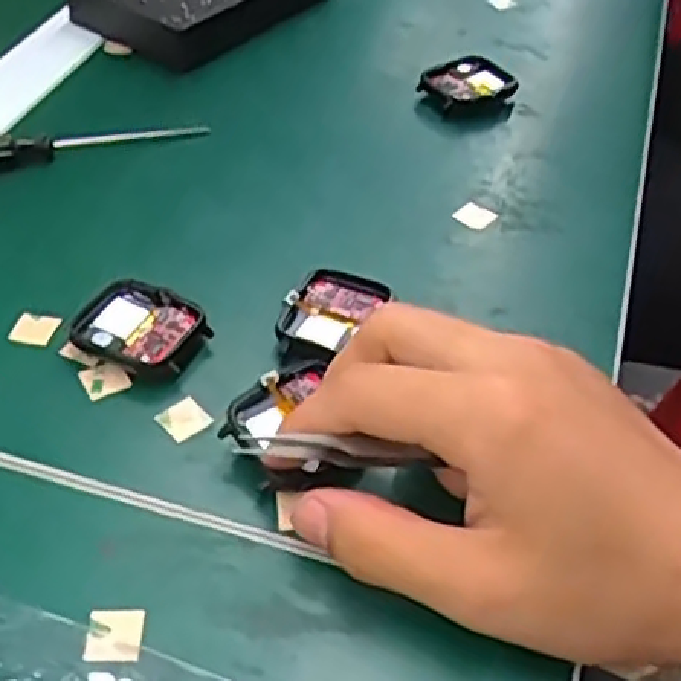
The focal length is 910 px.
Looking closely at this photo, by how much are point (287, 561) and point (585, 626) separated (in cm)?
9.0

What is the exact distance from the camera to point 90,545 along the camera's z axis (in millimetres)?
276

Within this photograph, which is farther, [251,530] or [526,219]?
[526,219]

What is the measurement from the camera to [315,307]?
343 millimetres

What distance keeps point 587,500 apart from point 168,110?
11.89 inches

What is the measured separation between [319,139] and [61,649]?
28.0 cm

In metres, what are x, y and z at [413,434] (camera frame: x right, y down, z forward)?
(0.020, 0.026, 0.248)

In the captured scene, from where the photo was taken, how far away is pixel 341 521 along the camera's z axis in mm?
258

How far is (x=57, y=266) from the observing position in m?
0.375

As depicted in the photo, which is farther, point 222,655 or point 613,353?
point 613,353

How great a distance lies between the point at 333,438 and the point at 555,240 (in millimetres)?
178

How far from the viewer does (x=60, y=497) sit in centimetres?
28.8

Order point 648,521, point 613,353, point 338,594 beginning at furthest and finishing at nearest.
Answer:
point 613,353, point 338,594, point 648,521

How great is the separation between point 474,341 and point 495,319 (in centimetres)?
10.4

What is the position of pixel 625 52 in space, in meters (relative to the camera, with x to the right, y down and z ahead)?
(0.145, -0.146, 0.465)

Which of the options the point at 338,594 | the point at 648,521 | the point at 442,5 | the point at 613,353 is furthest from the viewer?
the point at 442,5

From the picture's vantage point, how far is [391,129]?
456mm

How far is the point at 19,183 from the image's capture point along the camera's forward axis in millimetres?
405

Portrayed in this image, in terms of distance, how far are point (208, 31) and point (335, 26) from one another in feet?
0.304

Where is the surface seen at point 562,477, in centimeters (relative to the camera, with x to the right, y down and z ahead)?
(5.7, 3.5, 23.5)

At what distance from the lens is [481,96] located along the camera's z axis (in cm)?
46.4

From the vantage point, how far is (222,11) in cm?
49.6

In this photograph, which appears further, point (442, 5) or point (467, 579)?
point (442, 5)
